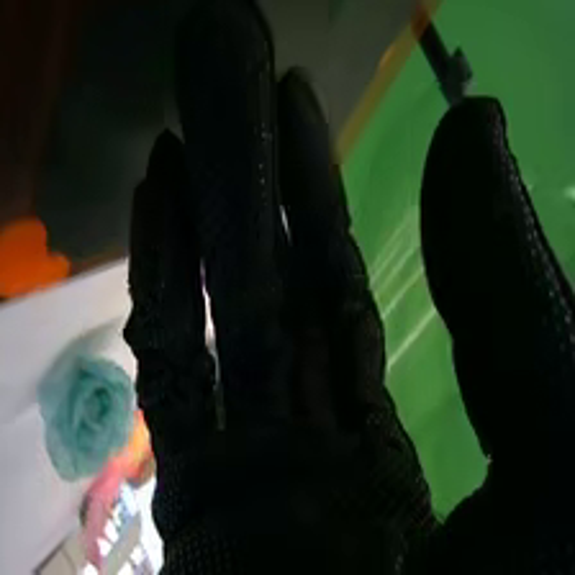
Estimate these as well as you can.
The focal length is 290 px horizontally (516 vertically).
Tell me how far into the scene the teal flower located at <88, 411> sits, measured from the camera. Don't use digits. One hundred thirty-nine millimetres
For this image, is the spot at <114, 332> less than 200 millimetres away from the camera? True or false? True
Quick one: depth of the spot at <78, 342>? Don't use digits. One hundred thirty-seven millimetres
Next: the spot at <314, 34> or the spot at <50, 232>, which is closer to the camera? The spot at <50, 232>
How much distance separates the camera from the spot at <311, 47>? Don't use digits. One hundred seventy-eight millimetres
